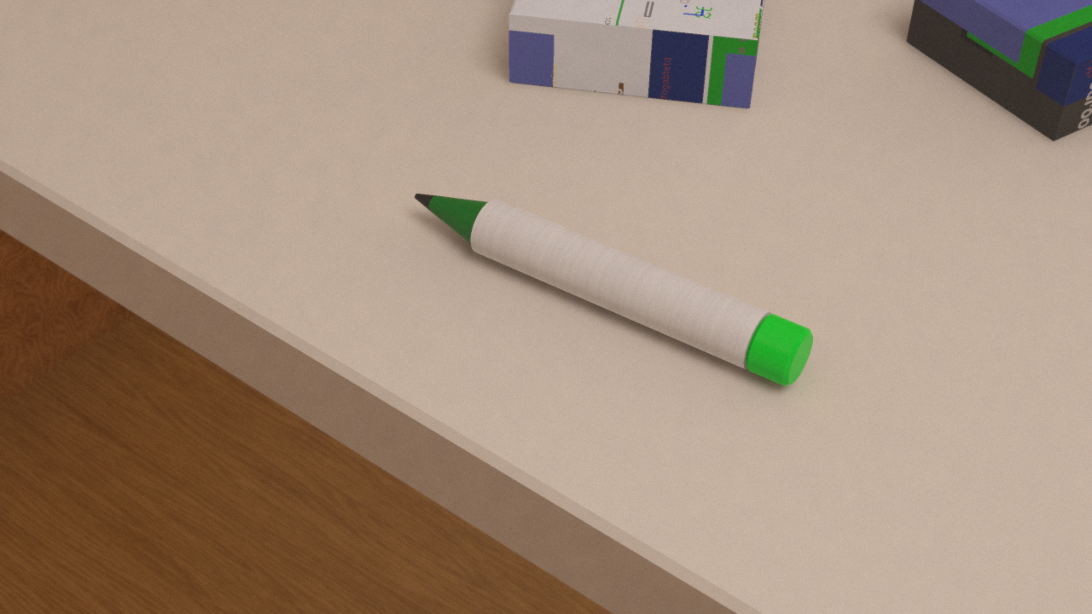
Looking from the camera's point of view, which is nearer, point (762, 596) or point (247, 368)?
point (762, 596)

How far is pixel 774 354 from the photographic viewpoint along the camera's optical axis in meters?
0.367

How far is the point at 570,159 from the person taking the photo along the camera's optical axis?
0.443m

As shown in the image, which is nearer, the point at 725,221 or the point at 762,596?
the point at 762,596

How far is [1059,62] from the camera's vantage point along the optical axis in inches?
17.27

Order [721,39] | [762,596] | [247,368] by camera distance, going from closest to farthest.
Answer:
[762,596] → [247,368] → [721,39]

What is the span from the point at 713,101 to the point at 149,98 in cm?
16.9

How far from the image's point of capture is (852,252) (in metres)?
0.414

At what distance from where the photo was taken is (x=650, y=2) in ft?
1.506

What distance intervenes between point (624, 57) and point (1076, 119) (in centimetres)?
13.3

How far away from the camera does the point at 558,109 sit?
462 mm

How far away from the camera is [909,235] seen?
0.420 m

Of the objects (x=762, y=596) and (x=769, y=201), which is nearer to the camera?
(x=762, y=596)

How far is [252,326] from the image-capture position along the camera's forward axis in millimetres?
395

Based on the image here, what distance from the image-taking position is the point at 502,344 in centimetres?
38.6

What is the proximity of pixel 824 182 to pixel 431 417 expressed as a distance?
0.462 feet

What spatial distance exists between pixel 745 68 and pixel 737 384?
0.118m

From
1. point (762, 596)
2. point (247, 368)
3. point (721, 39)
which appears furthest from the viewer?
point (721, 39)

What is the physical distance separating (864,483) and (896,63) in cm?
17.8

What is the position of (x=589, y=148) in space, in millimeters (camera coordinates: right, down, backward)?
(12, -46, -447)

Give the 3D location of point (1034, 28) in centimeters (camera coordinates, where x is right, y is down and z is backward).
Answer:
(14.1, -8.0, -44.6)

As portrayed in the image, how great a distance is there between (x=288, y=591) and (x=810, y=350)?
84.9cm

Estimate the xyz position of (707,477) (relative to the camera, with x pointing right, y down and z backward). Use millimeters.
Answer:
(37, 39, -354)
